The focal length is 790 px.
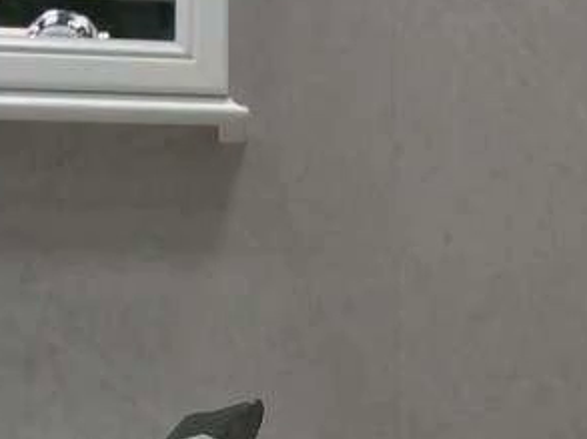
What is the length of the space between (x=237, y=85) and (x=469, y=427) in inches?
18.20

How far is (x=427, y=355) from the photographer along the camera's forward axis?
86.7cm

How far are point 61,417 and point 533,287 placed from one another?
529 millimetres

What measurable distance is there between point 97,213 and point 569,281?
0.531m

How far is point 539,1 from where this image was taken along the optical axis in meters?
0.908

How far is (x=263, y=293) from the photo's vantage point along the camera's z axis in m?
0.861

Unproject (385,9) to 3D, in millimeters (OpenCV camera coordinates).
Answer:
(106, -242, 897)

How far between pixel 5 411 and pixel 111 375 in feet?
0.351

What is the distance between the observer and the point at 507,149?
89.1 cm

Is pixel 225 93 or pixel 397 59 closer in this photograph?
pixel 225 93

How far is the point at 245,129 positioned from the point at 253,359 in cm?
24.7

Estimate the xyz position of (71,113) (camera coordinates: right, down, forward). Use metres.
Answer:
(-0.200, -0.097, 0.754)

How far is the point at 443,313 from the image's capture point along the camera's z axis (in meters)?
0.872

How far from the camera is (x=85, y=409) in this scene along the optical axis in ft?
2.752

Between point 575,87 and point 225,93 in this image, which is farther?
point 575,87

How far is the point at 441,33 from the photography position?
2.948 ft

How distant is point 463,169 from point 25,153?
470 millimetres

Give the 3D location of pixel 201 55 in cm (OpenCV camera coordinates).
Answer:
(-8.5, -15.5, 76.3)

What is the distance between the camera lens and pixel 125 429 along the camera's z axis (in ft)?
2.746

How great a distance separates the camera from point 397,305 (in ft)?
2.853
